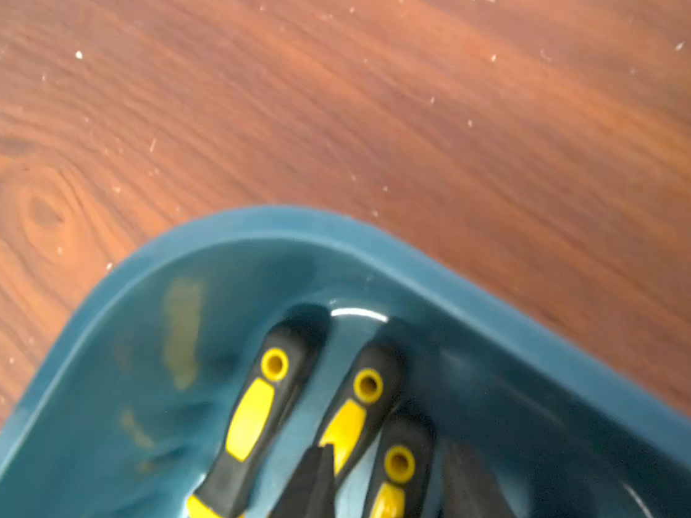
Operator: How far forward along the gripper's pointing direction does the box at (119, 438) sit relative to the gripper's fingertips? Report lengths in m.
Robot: 0.012 meters along the approach axis.
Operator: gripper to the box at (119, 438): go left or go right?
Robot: It's left for the box at (119, 438).
